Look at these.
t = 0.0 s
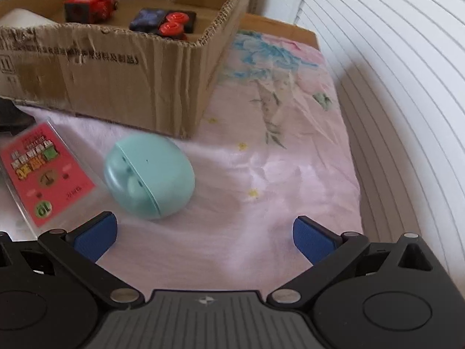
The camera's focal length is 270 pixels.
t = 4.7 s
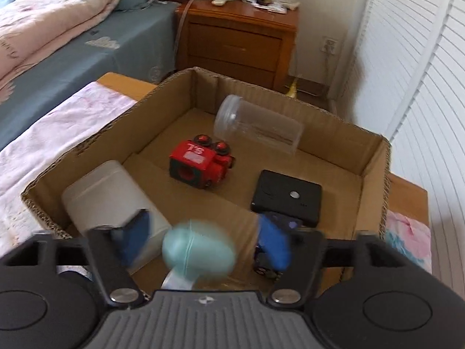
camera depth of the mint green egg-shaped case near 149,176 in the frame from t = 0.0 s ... 14.9 cm
